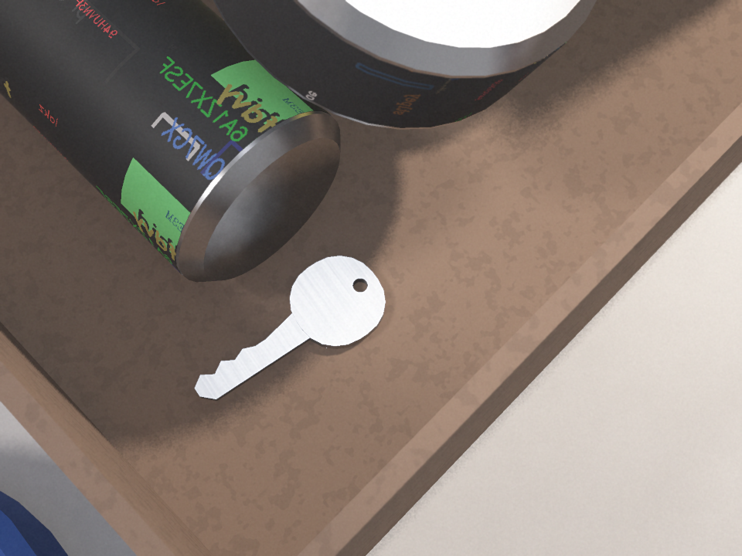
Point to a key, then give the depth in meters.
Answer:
(311,319), 0.241 meters

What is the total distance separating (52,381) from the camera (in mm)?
228

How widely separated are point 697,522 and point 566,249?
77 mm

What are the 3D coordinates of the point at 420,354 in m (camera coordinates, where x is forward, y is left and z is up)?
(0.240, -0.013, -0.020)

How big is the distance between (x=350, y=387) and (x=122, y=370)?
0.193ft

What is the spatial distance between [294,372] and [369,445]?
0.088 ft

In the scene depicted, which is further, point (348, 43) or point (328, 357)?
point (328, 357)

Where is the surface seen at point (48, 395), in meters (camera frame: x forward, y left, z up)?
(0.190, 0.066, -0.024)

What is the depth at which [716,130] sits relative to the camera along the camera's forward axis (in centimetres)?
18.2

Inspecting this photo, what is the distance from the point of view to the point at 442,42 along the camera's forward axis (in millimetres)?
173

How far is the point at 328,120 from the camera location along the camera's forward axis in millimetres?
220

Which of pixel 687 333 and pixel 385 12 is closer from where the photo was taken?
pixel 385 12

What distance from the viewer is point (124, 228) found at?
0.252 metres

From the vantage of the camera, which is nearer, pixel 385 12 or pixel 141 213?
pixel 385 12

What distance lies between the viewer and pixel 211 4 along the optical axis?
278 mm

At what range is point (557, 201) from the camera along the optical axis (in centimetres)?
25.6

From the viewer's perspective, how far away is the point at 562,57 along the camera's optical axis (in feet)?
0.894

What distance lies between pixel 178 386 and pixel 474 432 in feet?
0.259
